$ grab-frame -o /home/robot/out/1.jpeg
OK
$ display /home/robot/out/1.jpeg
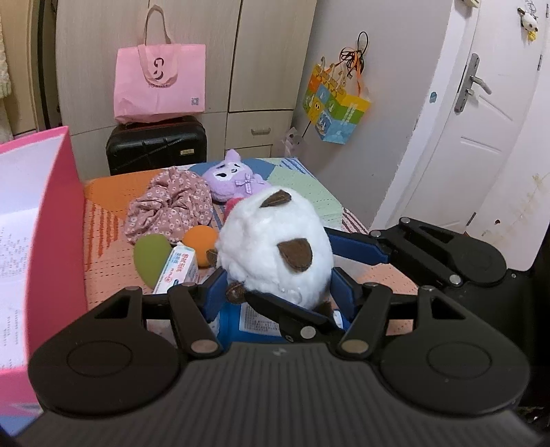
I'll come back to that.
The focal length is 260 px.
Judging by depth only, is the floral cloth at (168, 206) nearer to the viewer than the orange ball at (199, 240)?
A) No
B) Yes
A
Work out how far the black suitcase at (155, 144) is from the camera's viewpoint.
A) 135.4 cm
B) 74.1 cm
B
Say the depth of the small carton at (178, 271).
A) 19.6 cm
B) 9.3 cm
A
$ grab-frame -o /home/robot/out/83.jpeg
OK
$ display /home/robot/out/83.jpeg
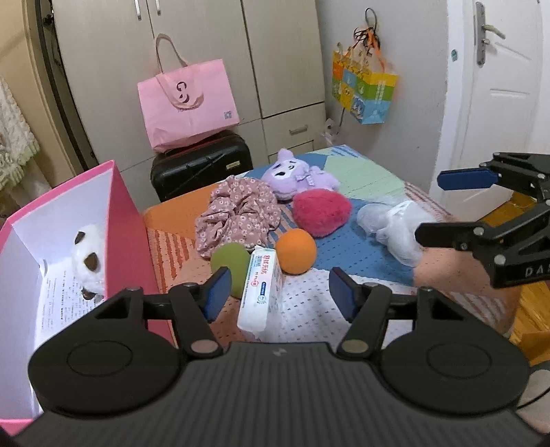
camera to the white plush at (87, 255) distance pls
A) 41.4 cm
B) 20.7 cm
B
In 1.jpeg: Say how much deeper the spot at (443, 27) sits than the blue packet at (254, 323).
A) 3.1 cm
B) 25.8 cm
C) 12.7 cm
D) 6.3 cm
B
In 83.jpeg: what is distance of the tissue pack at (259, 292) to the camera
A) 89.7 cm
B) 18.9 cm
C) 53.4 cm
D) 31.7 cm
B
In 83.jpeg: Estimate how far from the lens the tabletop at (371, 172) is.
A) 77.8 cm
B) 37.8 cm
B
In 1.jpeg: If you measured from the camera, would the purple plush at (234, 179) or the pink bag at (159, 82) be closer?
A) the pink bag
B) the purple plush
B
